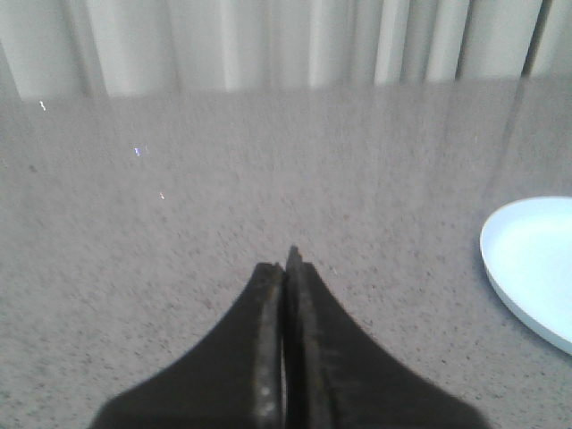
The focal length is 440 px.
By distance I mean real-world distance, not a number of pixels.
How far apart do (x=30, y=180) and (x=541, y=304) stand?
50.1 centimetres

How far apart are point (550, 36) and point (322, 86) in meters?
0.370

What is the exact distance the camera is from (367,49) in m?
0.692

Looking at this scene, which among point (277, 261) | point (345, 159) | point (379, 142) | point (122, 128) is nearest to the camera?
point (277, 261)

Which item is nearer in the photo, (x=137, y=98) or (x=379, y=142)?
(x=379, y=142)

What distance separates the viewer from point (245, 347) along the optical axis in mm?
76

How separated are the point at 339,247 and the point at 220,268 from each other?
0.341 ft

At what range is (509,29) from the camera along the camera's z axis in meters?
0.690

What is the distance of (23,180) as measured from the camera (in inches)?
19.02

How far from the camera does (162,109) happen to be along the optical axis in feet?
2.098

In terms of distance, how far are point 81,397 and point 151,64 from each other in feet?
1.706

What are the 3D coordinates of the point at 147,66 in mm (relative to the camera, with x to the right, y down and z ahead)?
(-211, -194, 669)

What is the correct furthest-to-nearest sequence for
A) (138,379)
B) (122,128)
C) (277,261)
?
1. (122,128)
2. (277,261)
3. (138,379)

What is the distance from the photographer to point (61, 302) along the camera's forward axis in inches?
13.16

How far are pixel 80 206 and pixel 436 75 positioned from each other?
56.9 cm

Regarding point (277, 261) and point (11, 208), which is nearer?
point (277, 261)

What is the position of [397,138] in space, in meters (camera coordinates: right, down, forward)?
(0.140, -0.072, 0.556)

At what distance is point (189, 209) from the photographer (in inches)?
17.06

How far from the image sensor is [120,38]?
634 mm

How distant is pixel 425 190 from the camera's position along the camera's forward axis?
0.454 meters

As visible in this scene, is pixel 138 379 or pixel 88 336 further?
pixel 88 336

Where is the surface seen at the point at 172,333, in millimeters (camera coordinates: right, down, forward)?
(-80, 97, 308)

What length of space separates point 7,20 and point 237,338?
2.290 feet
